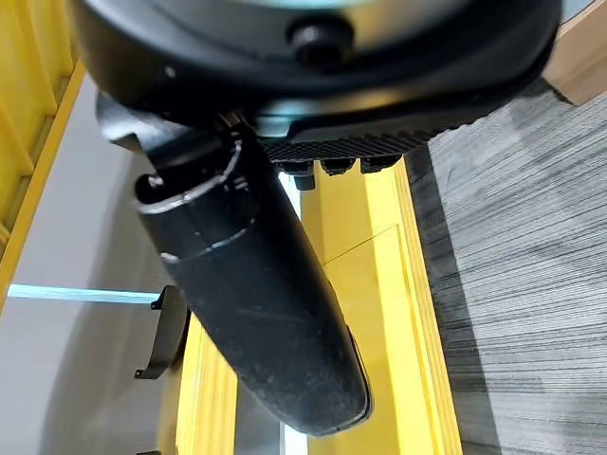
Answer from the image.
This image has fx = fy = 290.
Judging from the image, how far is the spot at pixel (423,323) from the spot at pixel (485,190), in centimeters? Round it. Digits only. 33
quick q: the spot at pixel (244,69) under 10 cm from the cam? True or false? true
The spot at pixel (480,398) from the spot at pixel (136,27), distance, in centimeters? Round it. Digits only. 74
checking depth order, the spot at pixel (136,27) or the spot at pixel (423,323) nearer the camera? spot at pixel (136,27)
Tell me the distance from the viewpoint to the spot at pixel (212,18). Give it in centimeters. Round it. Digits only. 4
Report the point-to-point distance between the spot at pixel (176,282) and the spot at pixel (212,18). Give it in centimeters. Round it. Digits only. 5
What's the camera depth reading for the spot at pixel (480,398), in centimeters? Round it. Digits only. 57
